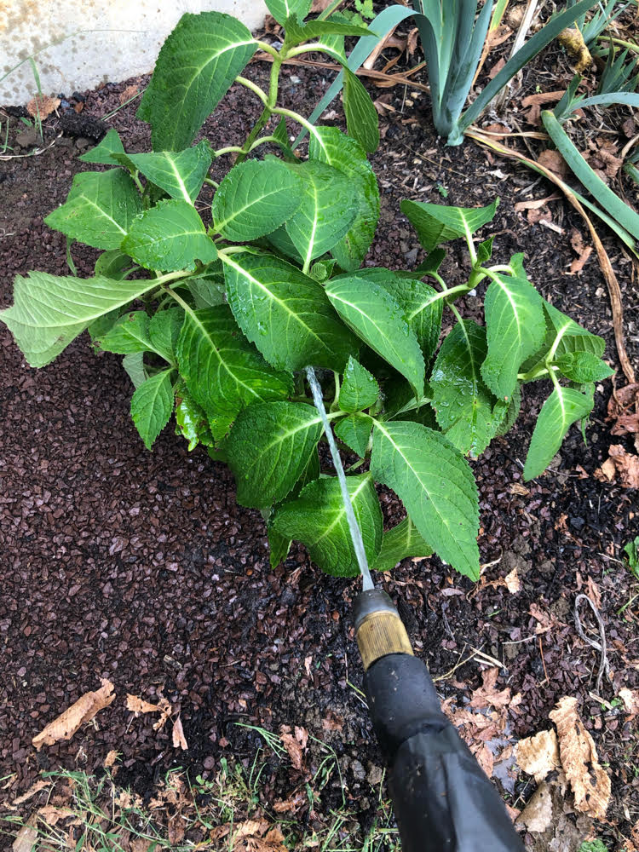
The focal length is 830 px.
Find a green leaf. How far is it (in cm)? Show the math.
Location: (430, 489)
Opposite edges: (389, 423), (478, 578)
Apparent size = sqrt((478 - 389)^2 + (578 - 423)^2) = 179 px
True size: about 12.7 cm
Distance from the camera = focal length * true size / apparent size = 830 * 12.7 / 179 = 58.9 cm
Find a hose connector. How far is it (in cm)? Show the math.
Location: (378, 627)
Opposite edges: (369, 589), (385, 656)
Apparent size = sqrt((385 - 369)^2 + (656 - 589)^2) = 69 px
True size: about 4.2 cm
Distance from the camera = focal length * true size / apparent size = 830 * 4.2 / 69 = 50.5 cm
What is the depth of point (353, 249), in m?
0.66
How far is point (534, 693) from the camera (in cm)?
74.7
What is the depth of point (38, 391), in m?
0.82
